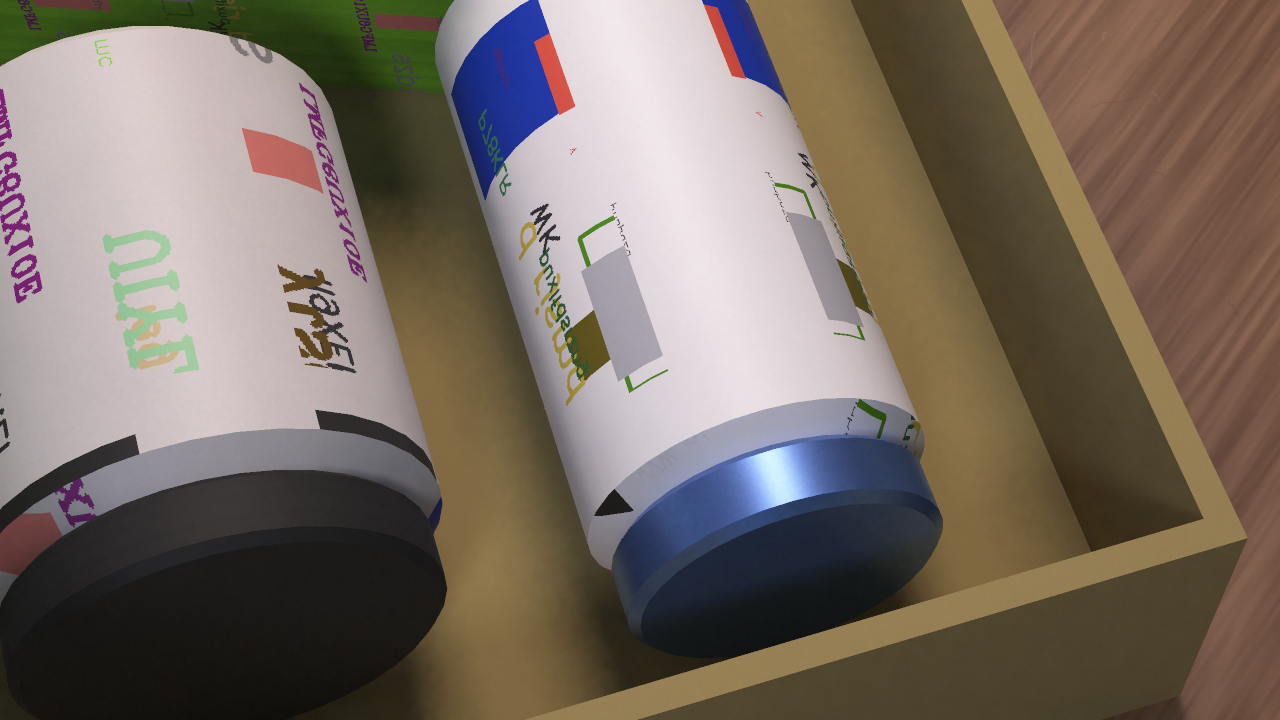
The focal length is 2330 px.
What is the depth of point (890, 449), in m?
0.437
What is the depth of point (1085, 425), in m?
0.465
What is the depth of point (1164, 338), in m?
0.514
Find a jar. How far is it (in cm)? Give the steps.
Position in the image: (689, 317)
Edge pixels: (527, 351), (848, 249)
Apparent span = √((848 - 527)² + (351 - 249)²) = 337 px
Physical span ≈ 6.7 cm
Depth = focal length × physical span / apparent span = 2330 × 6.7 / 337 = 46.3 cm
